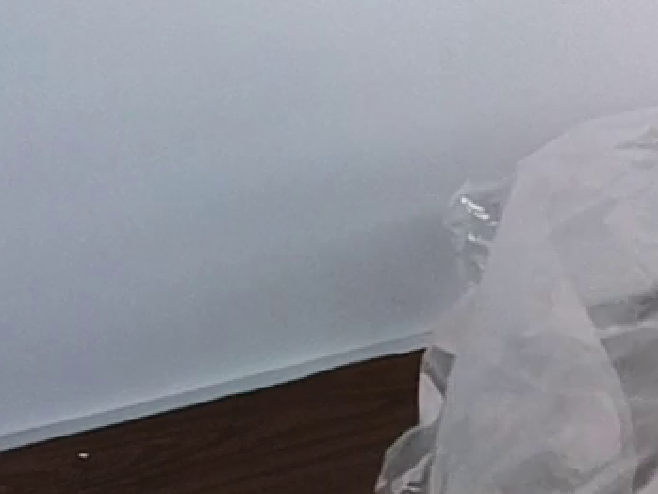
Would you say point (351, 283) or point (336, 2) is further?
point (351, 283)

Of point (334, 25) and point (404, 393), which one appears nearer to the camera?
point (334, 25)

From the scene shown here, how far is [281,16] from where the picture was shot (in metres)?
0.446

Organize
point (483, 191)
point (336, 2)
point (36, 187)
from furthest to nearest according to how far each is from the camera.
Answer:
point (483, 191) > point (36, 187) > point (336, 2)

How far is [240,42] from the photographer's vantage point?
452 mm

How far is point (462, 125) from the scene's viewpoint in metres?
0.503

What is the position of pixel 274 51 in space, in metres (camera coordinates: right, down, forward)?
(-0.042, -0.146, 0.460)

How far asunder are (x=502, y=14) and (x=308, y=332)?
1.078 ft

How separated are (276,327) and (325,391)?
0.246 feet

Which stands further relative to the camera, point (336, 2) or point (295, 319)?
point (295, 319)

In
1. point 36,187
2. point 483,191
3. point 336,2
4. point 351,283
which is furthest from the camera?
point 351,283

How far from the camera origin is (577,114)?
0.504m

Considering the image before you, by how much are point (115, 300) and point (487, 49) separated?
1.241ft

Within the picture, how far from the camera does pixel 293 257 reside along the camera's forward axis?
0.547 m

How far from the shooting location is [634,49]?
478 millimetres

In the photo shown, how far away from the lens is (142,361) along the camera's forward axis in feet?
1.917

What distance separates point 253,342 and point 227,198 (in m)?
0.148

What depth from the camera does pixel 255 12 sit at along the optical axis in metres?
0.443

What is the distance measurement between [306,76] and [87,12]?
0.561 feet

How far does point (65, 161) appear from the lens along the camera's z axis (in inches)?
18.89

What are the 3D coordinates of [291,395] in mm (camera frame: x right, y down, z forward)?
(-35, 133, 564)

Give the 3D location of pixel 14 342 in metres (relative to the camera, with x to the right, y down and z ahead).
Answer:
(-0.305, 0.082, 0.558)

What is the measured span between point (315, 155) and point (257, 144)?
4.7 centimetres
